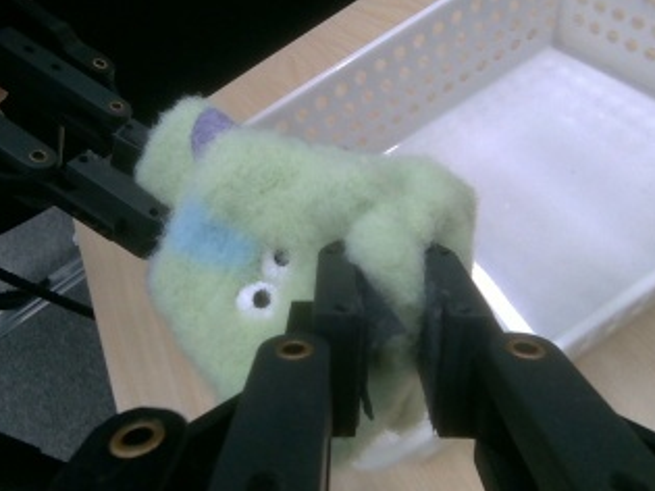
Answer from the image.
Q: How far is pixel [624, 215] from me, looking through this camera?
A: Pixel [624, 215] sits about 25.7 cm away.
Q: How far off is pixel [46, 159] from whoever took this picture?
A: Its depth is about 14.0 cm.
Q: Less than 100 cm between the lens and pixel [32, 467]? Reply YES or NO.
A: YES
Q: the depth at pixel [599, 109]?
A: That's 29.8 cm.
